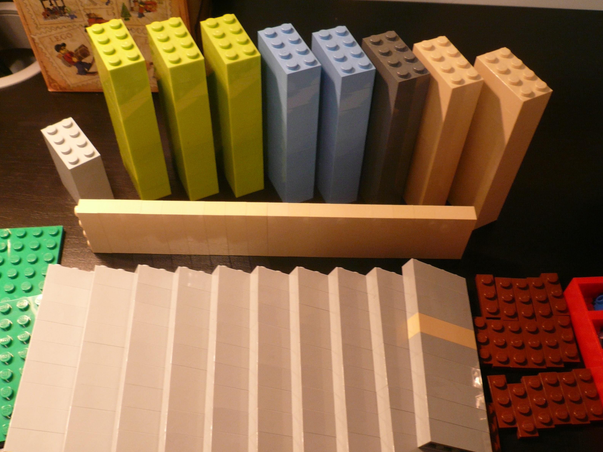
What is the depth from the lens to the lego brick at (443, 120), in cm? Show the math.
Edges: (446, 36), (436, 205)
Real size parallel to the image plane ≈ 8.2 cm
Size in the image = sqrt((446 - 436)^2 + (205 - 36)^2) = 169 px
Focal length ≈ 620 px
Depth = focal length * real size / size in the image = 620 * 8.2 / 169 = 30.1 cm
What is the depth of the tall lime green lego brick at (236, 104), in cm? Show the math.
Edges: (227, 14), (250, 193)
Real size parallel to the image plane ≈ 8.9 cm
Size in the image = sqrt((250 - 227)^2 + (193 - 14)^2) = 180 px
Depth = focal length * real size / size in the image = 620 * 8.9 / 180 = 30.7 cm
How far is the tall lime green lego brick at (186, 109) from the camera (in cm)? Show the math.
Edges: (169, 18), (206, 196)
Real size parallel to the image plane ≈ 8.9 cm
Size in the image = sqrt((206 - 169)^2 + (196 - 18)^2) = 182 px
Depth = focal length * real size / size in the image = 620 * 8.9 / 182 = 30.3 cm
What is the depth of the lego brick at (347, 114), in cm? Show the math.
Edges: (342, 26), (348, 203)
Real size parallel to the image plane ≈ 8.7 cm
Size in the image = sqrt((348 - 342)^2 + (203 - 26)^2) = 177 px
Depth = focal length * real size / size in the image = 620 * 8.7 / 177 = 30.5 cm
